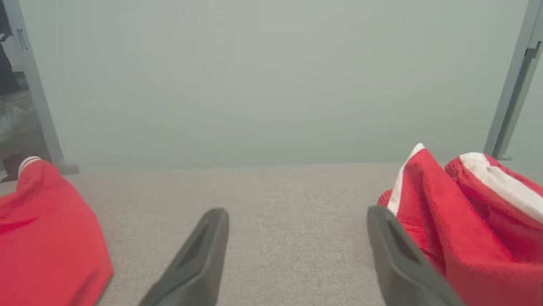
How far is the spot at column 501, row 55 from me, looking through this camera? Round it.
I'd estimate 71 cm.
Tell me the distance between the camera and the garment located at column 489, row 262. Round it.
The garment located at column 489, row 262 sits about 21 cm away.
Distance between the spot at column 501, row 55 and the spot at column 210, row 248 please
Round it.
Best guess: 83 cm.
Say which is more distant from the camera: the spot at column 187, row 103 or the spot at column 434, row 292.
The spot at column 187, row 103 sits farther back.
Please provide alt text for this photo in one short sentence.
Red fabric with white trim lies on either side of a grey surface in front of a pale panel.
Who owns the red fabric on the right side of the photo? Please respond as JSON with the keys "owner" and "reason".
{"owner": null, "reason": "The owner of the fabric cannot be determined from the photo."}
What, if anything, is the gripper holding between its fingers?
Nothing; the gripper is empty.
